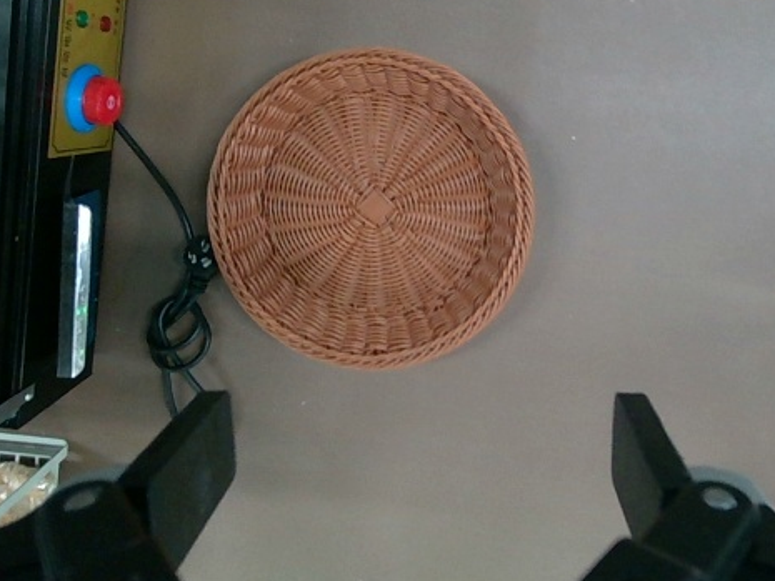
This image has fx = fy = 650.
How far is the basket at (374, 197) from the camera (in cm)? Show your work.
Real span ≈ 29.0 cm
Edge pixels: (209, 208), (534, 208)
Span in pixels = 534 − 209 = 325 px
Depth = focal length × real span / span in pixels = 650 × 29.0 / 325 = 58.0 cm
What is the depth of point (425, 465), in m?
0.675
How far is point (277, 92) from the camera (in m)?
0.565
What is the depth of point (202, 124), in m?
0.619
